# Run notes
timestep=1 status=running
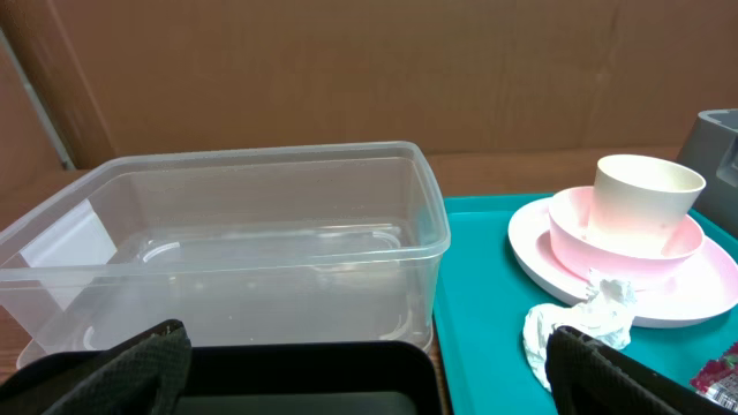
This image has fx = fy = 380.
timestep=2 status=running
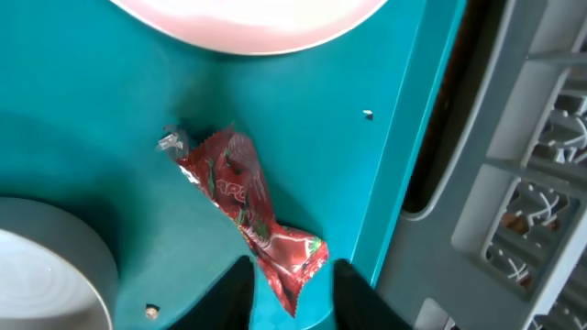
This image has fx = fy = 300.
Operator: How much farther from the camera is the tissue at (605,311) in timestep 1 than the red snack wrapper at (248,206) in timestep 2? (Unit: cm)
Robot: 12.8 cm
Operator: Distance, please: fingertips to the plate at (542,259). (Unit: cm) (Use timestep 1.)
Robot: 30.7 cm
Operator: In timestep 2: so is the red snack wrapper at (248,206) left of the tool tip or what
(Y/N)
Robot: Y
